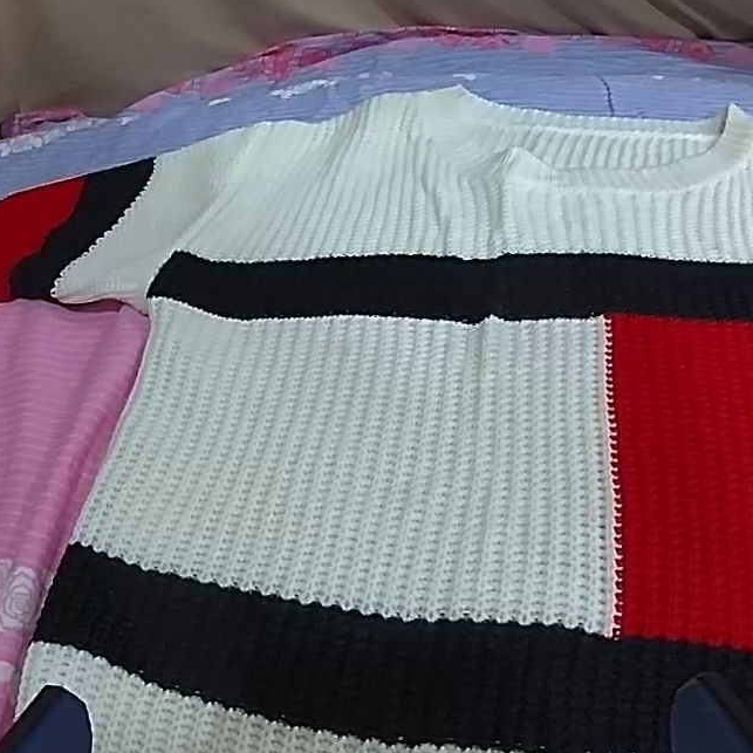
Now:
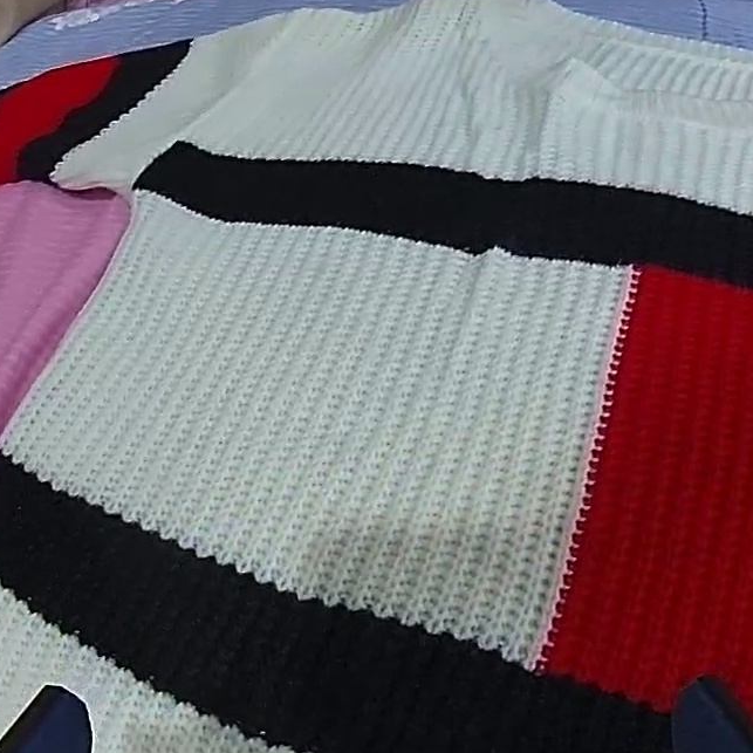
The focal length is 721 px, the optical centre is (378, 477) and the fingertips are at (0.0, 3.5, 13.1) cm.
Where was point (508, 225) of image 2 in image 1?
[494, 296]
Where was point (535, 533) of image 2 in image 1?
[585, 532]
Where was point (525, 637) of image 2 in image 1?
[598, 613]
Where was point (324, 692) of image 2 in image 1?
[445, 691]
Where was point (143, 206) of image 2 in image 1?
[163, 313]
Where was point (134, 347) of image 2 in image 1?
[188, 437]
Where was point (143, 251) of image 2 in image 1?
[173, 353]
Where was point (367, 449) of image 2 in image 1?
[429, 492]
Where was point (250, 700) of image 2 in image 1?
[380, 713]
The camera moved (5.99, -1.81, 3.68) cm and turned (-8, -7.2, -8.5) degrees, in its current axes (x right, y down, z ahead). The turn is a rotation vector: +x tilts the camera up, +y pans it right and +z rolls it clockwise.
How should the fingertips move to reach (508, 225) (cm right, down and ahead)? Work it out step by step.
Match in image 1: (494, 296)
Lens distortion: large, but it mostly cancels out here
Corrected for the turn = (494, 296) rotated by (8, 7.2, 8.5) degrees = (633, 205)
Parallax in x = 633 - 508 = 125 px
Pixels from centre = 633 - 378 = 255 px
Depth = (focal length * move right - pixels from centre * move ahead) / parallax = (721 * 5.99 - 255 * 3.68) / 125 = (4318.79 - 938.4) / 125 = 3380.39 / 125 = 27.0 cm
Right of the camera: about 5.1 cm
Down from the camera: about -10.0 cm
From the fingertips = (right, down, depth) - fingertips = (5.1, -10.0, 27.0) - (0.0, 3.5, 13.1) = (5.1, -13.5, 13.9) cm
Would closing now pinch that exact spot? no
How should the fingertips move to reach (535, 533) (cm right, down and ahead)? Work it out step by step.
Match in image 1: (585, 532)
Lens distortion: small
Corrected for the turn = (585, 532) rotated by (8, 7.2, 8.5) degrees = (683, 470)
Parallax in x = 683 - 535 = 148 px
Pixels from centre = 683 - 378 = 305 px
Depth = (focal length * move right - pixels from centre * move ahead) / parallax = (721 * 5.99 - 305 * 3.68) / 148 = (4318.79 - 1122.4) / 148 = 3196.39 / 148 = 21.6 cm
Right of the camera = (x - centre x) * depth / focal length = (535 - 378) * 21.6 / 721 = 4.7 cm
Down from the camera = (y - centre y) * depth / focal length = (533 - 477) * 21.6 / 721 = 1.7 cm
From the fingertips = (right, down, depth) - fingertips = (4.7, 1.7, 21.6) - (0.0, 3.5, 13.1) = (4.7, -1.8, 8.5) cm
Would closing now pinch that exact spot? no
